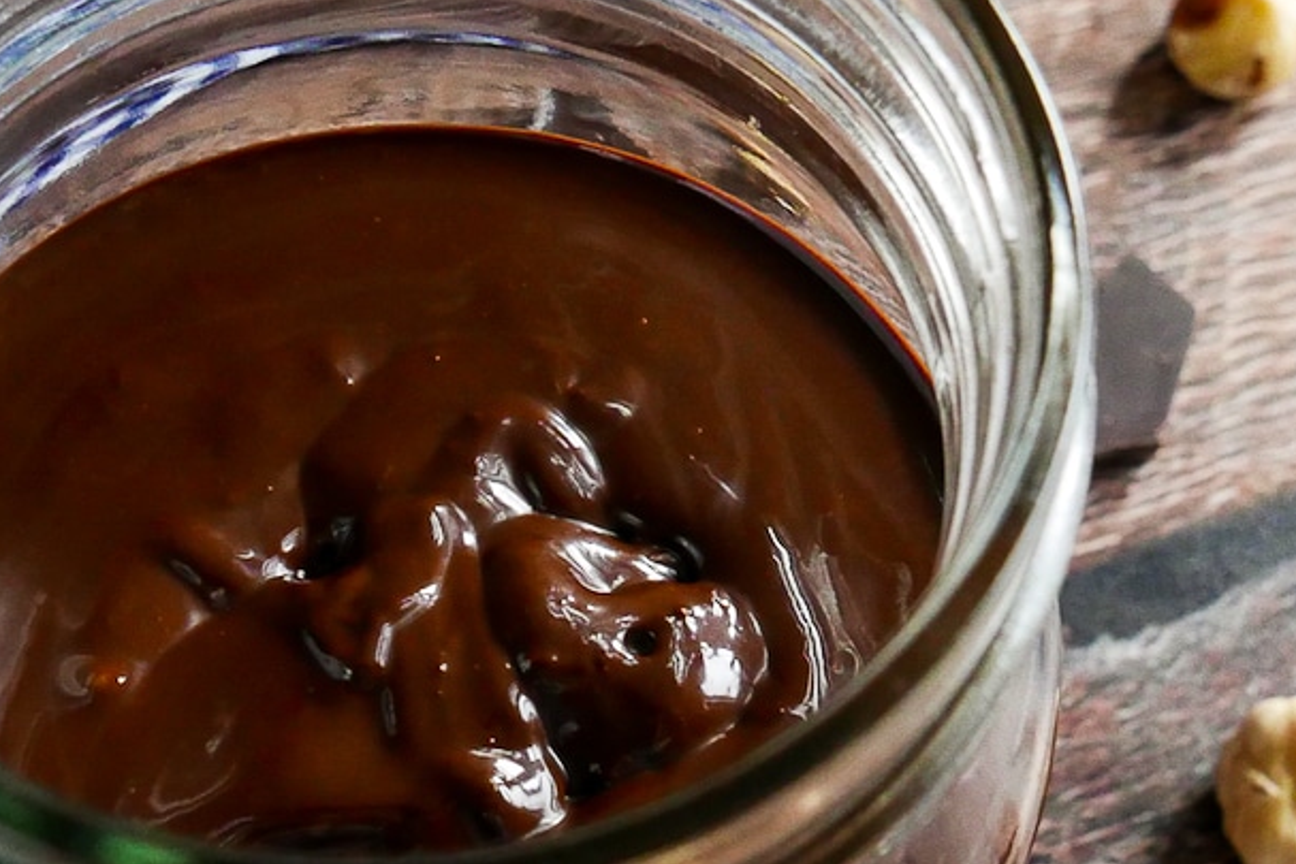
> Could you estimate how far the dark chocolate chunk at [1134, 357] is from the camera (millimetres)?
389
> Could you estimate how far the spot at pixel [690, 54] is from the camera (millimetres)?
325
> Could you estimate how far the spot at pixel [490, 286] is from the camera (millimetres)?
317
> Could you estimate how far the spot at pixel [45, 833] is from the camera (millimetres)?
265
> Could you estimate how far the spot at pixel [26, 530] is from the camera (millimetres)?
306
